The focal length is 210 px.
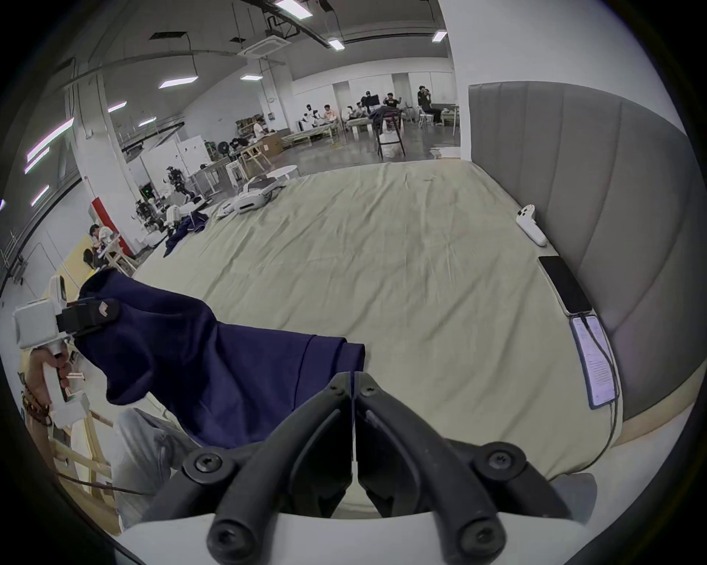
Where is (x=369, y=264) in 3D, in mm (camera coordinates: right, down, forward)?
(31, -38, 413)

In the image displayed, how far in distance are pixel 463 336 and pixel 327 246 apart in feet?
1.136

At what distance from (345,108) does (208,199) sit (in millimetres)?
4859

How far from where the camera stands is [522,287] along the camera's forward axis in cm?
29.3

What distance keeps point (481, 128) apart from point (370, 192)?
55.6 cm

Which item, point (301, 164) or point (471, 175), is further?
point (301, 164)

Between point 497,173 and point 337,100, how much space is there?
269.26 inches

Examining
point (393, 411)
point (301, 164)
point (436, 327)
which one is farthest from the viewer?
point (301, 164)

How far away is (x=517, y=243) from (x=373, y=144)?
4325mm

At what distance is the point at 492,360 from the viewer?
9.15 inches

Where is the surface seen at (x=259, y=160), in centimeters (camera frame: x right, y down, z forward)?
(-232.6, -305.0, 430.2)

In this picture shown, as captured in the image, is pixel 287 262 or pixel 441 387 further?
pixel 287 262

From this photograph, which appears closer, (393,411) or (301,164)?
(393,411)

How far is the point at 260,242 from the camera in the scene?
1.884 feet

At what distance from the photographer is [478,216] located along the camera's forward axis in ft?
1.501

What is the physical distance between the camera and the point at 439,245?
41.0 cm

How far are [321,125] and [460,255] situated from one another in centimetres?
724.1

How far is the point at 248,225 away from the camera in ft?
2.258

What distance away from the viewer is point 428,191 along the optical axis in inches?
23.57

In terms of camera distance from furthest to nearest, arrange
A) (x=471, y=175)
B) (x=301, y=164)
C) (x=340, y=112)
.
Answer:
(x=340, y=112), (x=301, y=164), (x=471, y=175)

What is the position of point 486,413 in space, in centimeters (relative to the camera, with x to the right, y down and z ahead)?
(16.3, 16.0, 18.9)

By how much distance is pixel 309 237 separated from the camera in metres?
0.529

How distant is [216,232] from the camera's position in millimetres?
751
